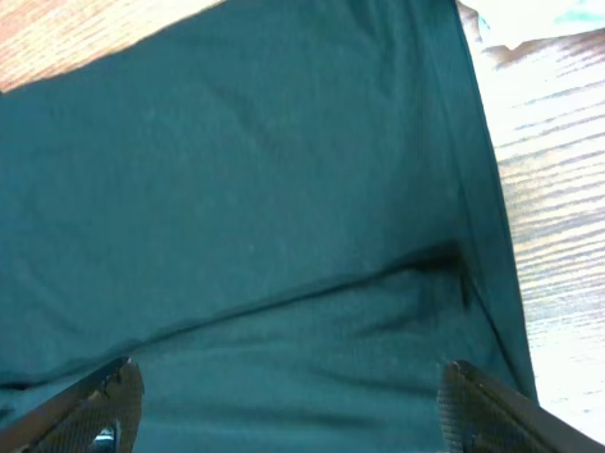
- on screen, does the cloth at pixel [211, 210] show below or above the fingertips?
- In the image, the cloth at pixel [211, 210] is above the fingertips.
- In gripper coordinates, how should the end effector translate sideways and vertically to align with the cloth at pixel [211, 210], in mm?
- You'd move 57 millimeters left and 42 millimeters down.
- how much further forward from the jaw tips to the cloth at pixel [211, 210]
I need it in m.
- The cloth at pixel [211, 210]: 0.207 meters.
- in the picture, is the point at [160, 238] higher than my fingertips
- Yes.
